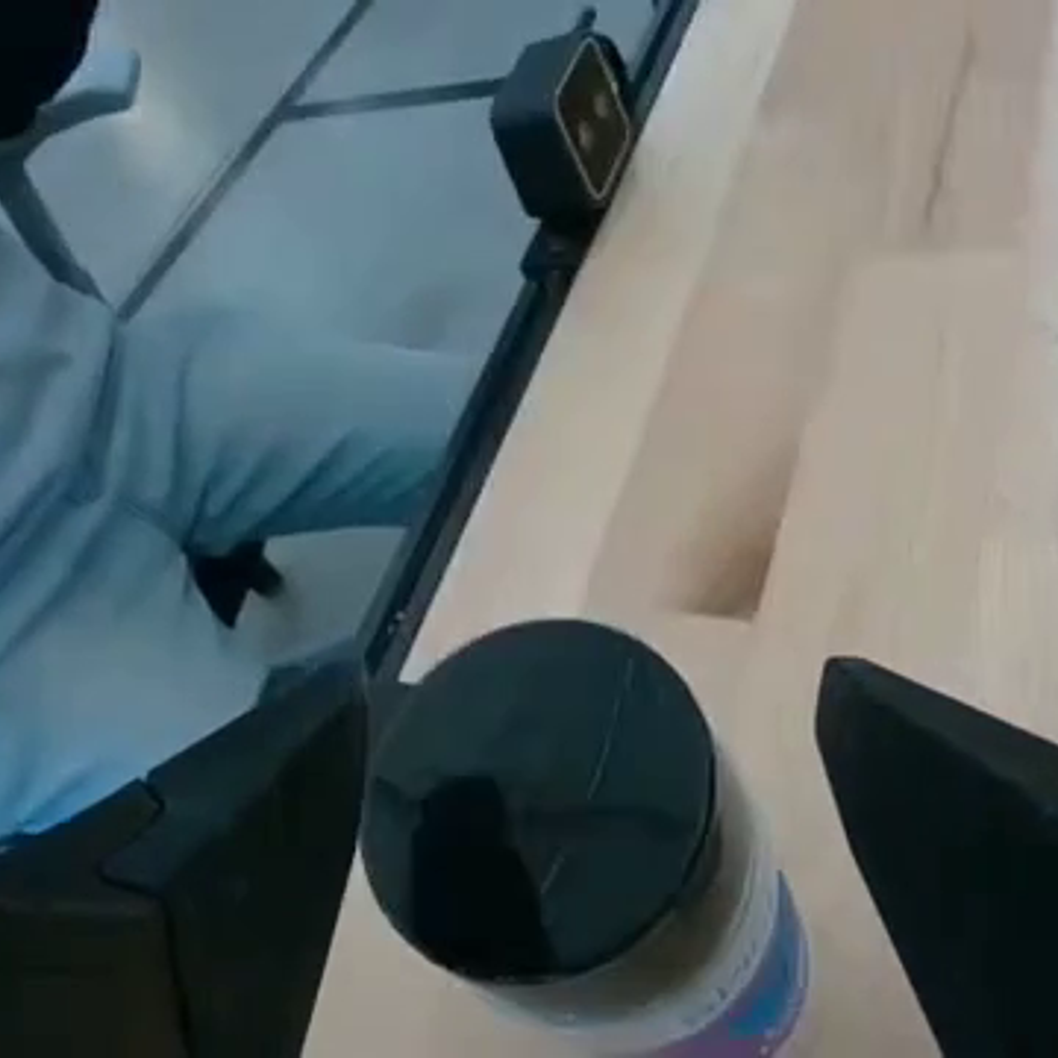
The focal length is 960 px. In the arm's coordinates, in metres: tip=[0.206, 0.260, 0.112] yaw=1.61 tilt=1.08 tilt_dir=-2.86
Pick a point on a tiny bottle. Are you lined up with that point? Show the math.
Tiny bottle: at (548, 809)
Going straight down, the gripper lands at: (591, 695)
Error right in the picture ~ -0.005 m
Error up in the picture ~ -0.014 m
Picture right, in the arm's axes = (cos(yaw), sin(yaw)) = (cos(1.61), sin(1.61)) = (-0.039, 0.999)
Picture up, in the arm's axes = (-sin(yaw), cos(yaw)) = (-0.999, -0.039)
Move = error right * picture right + error up * picture up = -0.005 * (-0.039, 0.999) + (-0.014) * (-0.999, -0.039) = (0.014, -0.004) m
New position = tip + move = (0.206, 0.260) + (0.014, -0.004) = (0.220, 0.256) m
Length of the move = sqrt(0.014**2 + (-0.004)**2) = 0.015 m
Lined up (within 0.02 m)? 0.015 < 0.02, so yes
